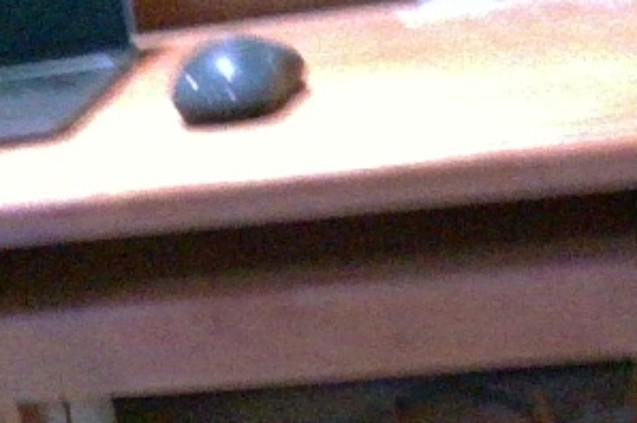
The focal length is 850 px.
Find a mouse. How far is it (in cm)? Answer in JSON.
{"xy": [242, 75], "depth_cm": 45.0}
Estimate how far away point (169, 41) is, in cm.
65.4
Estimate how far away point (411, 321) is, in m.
0.403
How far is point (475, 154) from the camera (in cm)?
35.9
